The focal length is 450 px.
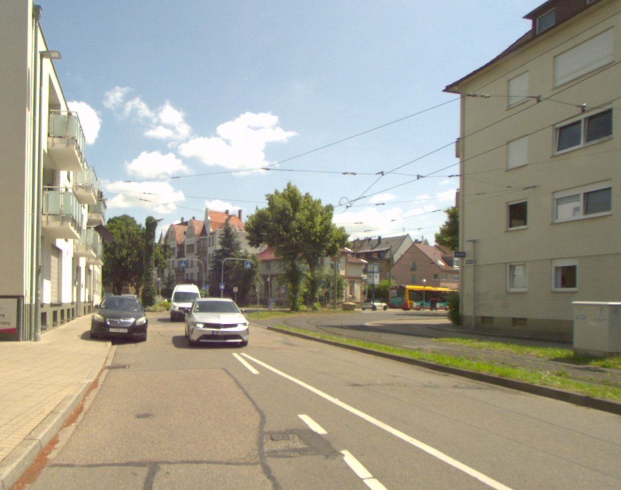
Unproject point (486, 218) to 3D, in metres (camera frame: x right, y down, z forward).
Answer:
(8.42, -1.15, 26.72)

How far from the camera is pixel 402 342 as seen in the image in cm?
1246

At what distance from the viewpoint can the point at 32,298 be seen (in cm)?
1204

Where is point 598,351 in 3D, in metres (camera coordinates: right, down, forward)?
(6.30, 2.55, 12.20)

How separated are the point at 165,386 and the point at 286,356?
128 inches

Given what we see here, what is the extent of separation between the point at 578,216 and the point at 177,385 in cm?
2012

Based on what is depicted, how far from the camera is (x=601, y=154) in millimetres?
22085

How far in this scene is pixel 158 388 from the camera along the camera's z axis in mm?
7405

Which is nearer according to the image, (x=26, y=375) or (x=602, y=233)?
(x=26, y=375)

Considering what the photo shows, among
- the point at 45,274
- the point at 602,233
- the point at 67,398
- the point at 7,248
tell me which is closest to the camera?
the point at 67,398

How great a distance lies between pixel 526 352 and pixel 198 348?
7.82 metres

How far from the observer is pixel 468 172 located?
28002mm

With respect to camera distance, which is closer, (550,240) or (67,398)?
(67,398)

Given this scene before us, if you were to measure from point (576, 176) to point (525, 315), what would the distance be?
6.43 metres

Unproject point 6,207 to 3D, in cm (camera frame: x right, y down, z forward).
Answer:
(-890, -118, 1174)

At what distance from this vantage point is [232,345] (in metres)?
11.7

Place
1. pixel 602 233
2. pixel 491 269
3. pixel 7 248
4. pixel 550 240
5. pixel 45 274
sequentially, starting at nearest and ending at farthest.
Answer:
pixel 7 248, pixel 45 274, pixel 602 233, pixel 550 240, pixel 491 269

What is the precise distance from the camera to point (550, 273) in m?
23.4

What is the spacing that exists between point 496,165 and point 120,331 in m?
20.9

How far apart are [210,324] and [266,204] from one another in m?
29.7

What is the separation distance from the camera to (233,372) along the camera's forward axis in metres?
7.89

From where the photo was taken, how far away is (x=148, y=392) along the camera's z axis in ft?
23.1

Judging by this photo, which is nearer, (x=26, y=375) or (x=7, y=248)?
(x=26, y=375)
